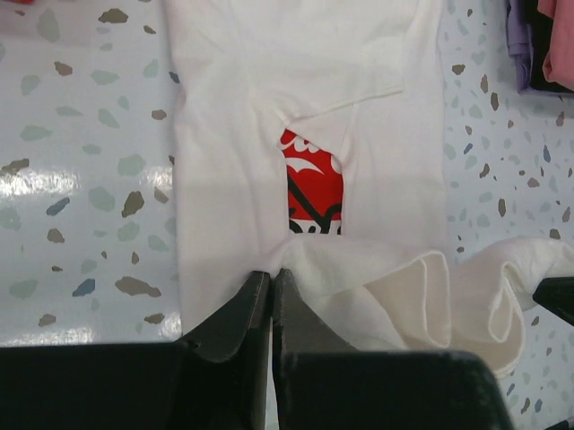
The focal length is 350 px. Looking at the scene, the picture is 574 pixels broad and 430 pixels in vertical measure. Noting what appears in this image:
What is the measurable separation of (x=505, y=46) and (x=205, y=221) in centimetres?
39.0

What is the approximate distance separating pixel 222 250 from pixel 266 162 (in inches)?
3.11

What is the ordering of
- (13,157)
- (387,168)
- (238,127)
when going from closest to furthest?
(13,157), (238,127), (387,168)

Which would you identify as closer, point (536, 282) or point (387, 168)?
point (536, 282)

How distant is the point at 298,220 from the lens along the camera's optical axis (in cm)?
29.6

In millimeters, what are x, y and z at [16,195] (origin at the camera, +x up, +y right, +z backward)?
(14, -178, -223)

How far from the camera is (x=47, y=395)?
0.03m

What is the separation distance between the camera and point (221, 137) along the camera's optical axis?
27.2cm

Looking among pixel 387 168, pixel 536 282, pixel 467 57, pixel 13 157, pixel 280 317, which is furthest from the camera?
pixel 467 57

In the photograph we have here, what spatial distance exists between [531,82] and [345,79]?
0.737 ft

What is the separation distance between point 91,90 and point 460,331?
289 mm

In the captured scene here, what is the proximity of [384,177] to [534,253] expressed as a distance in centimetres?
15.0

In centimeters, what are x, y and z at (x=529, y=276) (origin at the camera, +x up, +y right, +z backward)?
(-3.4, 13.7, -19.9)

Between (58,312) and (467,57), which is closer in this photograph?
(58,312)

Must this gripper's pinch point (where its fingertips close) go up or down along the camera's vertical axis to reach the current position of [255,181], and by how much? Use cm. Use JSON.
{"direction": "up", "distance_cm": 5.4}

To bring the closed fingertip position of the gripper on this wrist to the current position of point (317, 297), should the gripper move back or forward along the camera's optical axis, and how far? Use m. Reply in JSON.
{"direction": "forward", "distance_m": 0.021}

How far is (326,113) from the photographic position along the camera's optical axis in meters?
0.31

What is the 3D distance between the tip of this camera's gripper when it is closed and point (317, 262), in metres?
0.03

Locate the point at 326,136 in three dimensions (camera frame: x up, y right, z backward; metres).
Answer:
(0.071, 0.029, -0.307)

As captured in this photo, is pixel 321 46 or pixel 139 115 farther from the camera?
pixel 321 46

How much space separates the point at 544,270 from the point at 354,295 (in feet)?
0.39

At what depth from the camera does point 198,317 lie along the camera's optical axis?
0.26 m

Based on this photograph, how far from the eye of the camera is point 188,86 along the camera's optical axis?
0.26 m

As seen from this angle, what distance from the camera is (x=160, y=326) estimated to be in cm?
25.4

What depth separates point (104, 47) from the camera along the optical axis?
0.24 meters

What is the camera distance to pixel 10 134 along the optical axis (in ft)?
0.73

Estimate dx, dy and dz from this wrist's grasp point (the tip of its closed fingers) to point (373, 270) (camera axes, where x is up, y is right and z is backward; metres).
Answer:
(-0.001, 0.047, -0.020)
